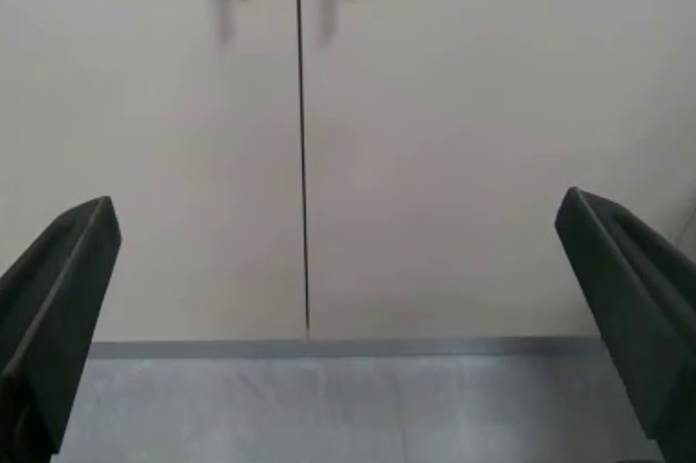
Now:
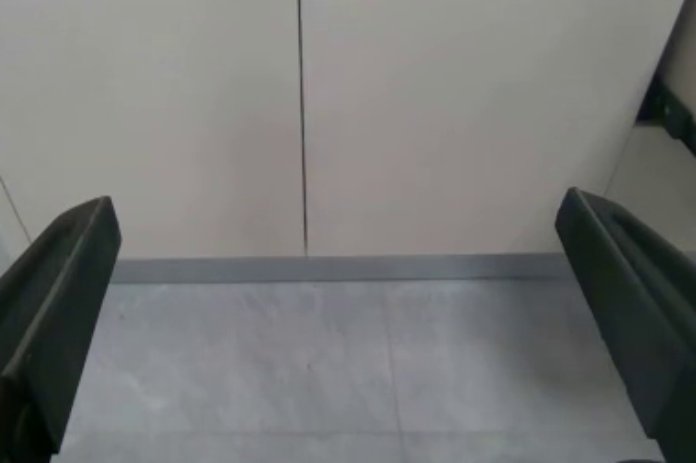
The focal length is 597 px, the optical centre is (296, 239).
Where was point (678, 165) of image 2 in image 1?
out of view
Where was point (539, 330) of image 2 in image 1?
[574, 419]
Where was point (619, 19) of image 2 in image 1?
[694, 88]
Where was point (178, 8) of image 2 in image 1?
[150, 76]
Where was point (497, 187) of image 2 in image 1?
[532, 269]
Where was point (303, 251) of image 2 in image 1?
[304, 334]
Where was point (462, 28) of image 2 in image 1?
[500, 98]
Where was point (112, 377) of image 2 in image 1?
out of view
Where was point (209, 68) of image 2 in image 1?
[191, 143]
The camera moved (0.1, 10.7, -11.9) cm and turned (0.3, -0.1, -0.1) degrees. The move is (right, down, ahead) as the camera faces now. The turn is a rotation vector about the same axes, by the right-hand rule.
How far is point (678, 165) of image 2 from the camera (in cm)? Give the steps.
Match in image 1: out of view, so can't triangulate
Depth ≈ 77.1 cm
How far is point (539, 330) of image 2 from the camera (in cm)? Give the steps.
Match in image 1: (574, 419)
Lens distortion: small
Corrected for the turn = (574, 419) rotated by (-0.3, 0.1, 0.1) degrees = (575, 423)
Disparity in y = 423 − 330 = 93 px
Pixels from centre = 423 − 239 = 184 px
Depth = (focal length × move down − pixels from centre × move ahead) ÷ disparity = (597 × 10.7 − 184 × (-11.9)) ÷ 93 = (6387.9 − (-2189.6)) ÷ 93 = 8577.5 ÷ 93 = 92.2 cm
